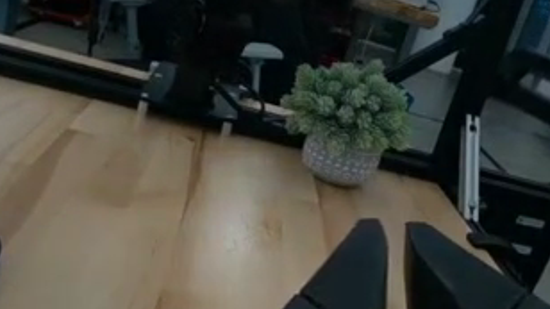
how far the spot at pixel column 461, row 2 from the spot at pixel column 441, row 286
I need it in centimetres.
They're about 526.2 centimetres apart.

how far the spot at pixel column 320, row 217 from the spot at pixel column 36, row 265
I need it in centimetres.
They're about 28.4 centimetres apart.

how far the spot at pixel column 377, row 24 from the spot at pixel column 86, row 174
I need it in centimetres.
They're about 226.9 centimetres apart.

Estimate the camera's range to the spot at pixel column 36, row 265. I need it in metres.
0.414 metres, roughly.

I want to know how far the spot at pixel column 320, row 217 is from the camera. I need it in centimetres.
Close to 60.5 centimetres.

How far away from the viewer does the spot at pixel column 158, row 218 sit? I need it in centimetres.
Approximately 51.4 centimetres.

